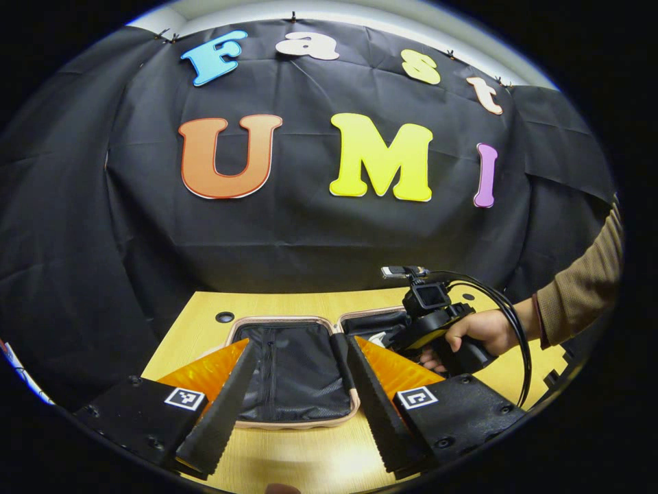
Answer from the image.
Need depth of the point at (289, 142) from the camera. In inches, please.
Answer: Approximately 21.5 inches.
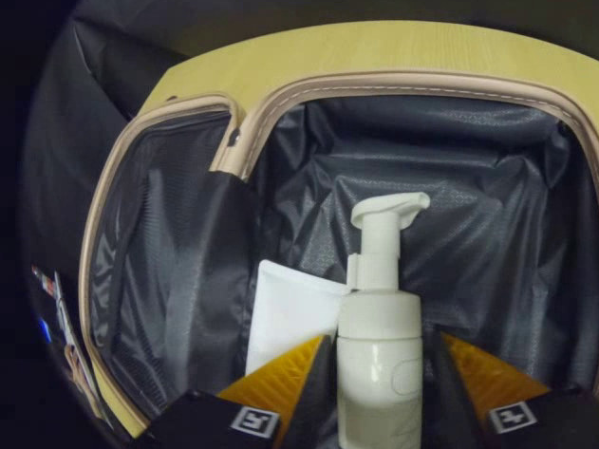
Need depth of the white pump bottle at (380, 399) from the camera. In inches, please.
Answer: Approximately 4.0 inches.
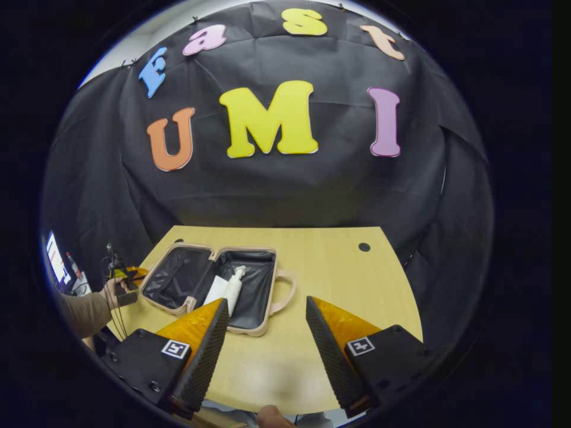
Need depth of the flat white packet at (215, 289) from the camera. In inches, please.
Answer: Approximately 20.4 inches.
